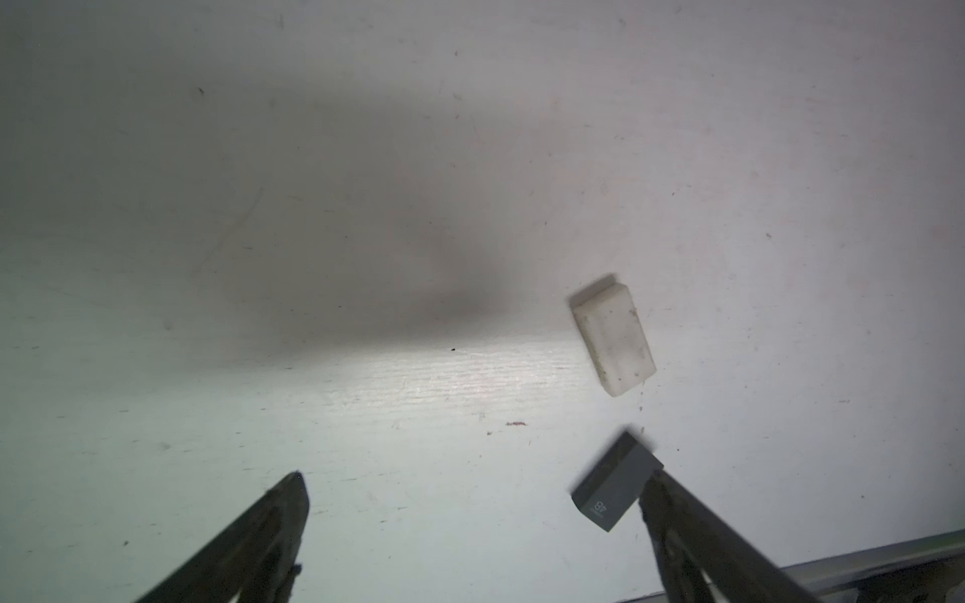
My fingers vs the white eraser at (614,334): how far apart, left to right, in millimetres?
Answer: Right: 61 millimetres.
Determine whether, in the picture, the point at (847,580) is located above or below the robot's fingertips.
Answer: Below.
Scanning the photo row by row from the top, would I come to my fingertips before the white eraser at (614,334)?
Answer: No.
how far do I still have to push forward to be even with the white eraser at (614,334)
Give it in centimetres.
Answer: 6.4 centimetres.
